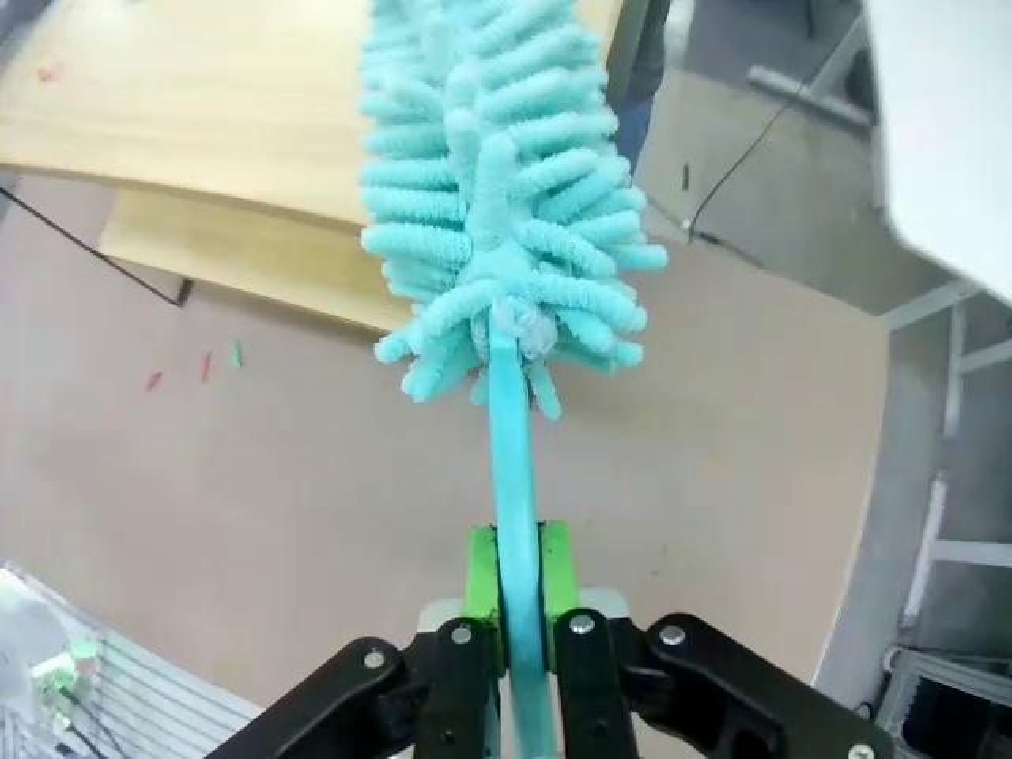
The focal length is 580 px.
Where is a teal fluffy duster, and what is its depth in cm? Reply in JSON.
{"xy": [503, 204], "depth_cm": 13.3}
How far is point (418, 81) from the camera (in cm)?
14.0
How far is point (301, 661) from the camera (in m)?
0.501
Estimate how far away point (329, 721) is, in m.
0.083
